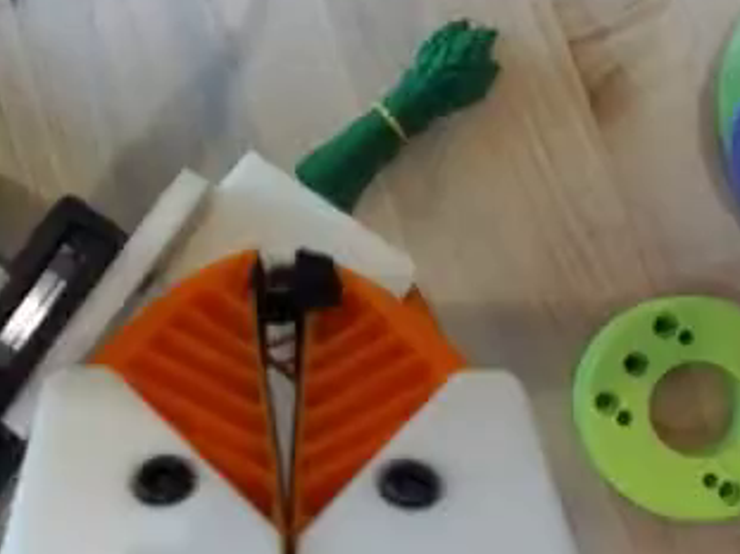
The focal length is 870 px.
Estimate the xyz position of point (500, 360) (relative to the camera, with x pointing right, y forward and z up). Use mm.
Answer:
(55, 381, -35)

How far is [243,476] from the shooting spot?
14.5 cm

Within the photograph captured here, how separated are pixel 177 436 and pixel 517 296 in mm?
255

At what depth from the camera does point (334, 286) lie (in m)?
0.179

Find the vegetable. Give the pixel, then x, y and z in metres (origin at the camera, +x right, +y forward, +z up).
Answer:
[398, 105], at (0.011, 0.362, 0.071)

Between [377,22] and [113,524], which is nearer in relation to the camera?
[113,524]

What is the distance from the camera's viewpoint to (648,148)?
0.385 meters

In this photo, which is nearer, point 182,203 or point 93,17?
point 182,203

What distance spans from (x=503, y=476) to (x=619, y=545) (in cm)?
25.4

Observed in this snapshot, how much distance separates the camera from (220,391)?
6.26 inches

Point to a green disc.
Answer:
(686, 410)

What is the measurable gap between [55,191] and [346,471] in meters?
0.284

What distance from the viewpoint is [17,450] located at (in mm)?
202

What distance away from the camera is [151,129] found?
38.8 cm

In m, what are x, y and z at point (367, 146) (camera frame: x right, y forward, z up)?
(-0.002, 0.363, 0.054)

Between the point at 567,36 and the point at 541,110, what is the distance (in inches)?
1.34

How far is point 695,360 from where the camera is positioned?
36.2 cm

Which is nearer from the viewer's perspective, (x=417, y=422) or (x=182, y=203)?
(x=417, y=422)

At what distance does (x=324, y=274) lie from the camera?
0.591 ft
